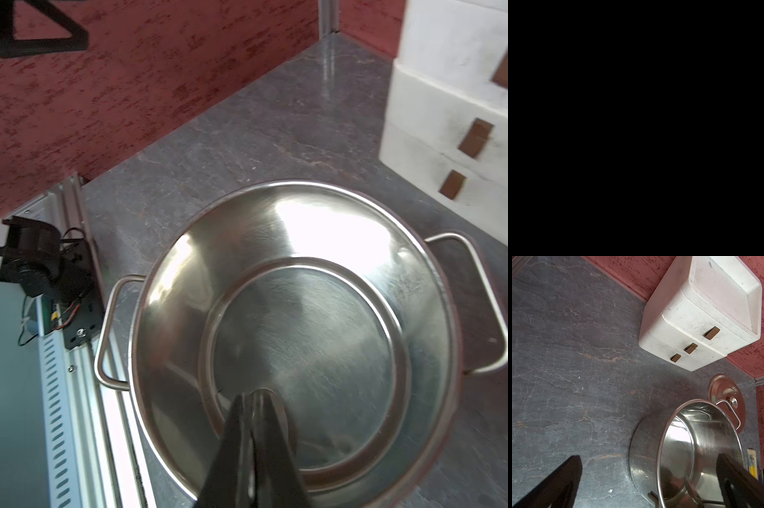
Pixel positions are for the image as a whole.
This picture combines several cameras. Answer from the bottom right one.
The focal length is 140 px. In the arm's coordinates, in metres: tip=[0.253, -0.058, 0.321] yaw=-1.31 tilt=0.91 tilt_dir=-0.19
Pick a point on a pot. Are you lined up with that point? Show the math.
Pot: at (638, 459)
Going straight down, the gripper lands at: (588, 439)
Error right in the picture ≈ 0.107 m
Error up in the picture ≈ -0.041 m
Picture right, in the arm's axes = (cos(yaw), sin(yaw)) = (cos(-1.31), sin(-1.31)) = (0.258, -0.966)
Picture up, in the arm's axes = (-sin(yaw), cos(yaw)) = (0.966, 0.258)
Move = error right × picture right + error up × picture up = 0.107 × (0.258, -0.966) + (-0.041) × (0.966, 0.258) = (-0.012, -0.114) m
New position = tip + move = (0.253, -0.058) + (-0.012, -0.114) = (0.241, -0.172) m
Distance to move = √((-0.012)² + (-0.114)²) = 0.115 m
Lined up (within 0.02 m)? 0.115 ≥ 0.02, so no
